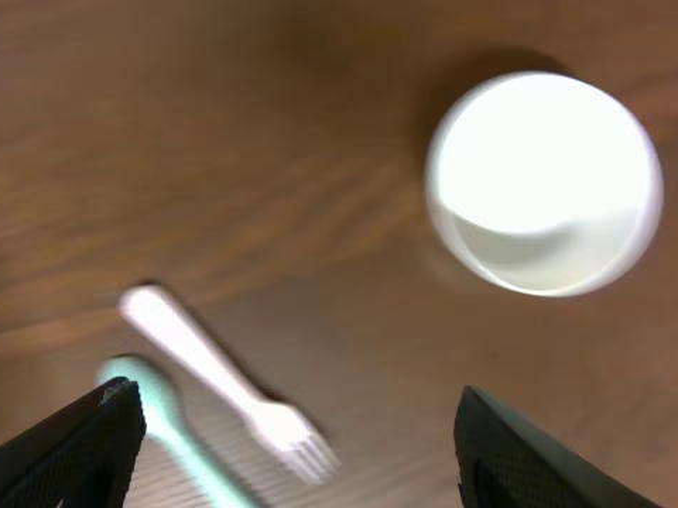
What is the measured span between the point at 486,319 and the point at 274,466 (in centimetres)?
15.9

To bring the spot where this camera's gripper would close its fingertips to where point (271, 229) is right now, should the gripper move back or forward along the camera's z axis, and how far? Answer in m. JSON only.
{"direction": "forward", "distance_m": 0.189}

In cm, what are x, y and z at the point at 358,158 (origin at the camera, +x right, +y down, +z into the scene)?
(1.1, -6.0, 29.0)

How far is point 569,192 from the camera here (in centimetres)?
29.9

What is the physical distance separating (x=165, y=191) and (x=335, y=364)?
0.496 ft

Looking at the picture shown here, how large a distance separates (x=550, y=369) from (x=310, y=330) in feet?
0.50

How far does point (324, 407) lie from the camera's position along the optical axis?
28.3cm

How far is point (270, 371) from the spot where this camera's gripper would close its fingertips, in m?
0.19

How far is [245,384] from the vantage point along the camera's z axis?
0.28 m

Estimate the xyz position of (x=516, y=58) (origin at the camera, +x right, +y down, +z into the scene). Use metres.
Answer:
(0.112, -0.125, 0.303)

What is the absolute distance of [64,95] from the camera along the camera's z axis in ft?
0.89

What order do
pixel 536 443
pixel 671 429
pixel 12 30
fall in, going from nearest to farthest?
pixel 536 443 < pixel 12 30 < pixel 671 429

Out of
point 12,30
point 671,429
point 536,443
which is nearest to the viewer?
point 536,443

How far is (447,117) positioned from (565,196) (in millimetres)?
88

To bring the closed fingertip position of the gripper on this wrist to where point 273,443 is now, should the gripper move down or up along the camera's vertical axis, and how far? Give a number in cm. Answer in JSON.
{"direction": "down", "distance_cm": 8.1}

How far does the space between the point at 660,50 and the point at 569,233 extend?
137 mm

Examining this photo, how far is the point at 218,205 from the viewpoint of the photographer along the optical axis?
280 millimetres

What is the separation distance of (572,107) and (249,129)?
0.632ft

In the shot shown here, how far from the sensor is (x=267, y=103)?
28.5 centimetres

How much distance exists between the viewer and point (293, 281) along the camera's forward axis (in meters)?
0.28

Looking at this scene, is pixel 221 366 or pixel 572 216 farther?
pixel 572 216

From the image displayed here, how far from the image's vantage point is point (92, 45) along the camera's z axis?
0.27m

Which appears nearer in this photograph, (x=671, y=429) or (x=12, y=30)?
(x=12, y=30)

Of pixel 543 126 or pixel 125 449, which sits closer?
pixel 125 449

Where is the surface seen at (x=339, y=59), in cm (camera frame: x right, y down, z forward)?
(0.0, -12.3, 29.1)

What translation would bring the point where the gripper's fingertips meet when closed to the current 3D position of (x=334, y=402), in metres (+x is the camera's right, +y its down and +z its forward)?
(0.006, 0.057, 0.190)

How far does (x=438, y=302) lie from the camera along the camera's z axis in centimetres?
29.3
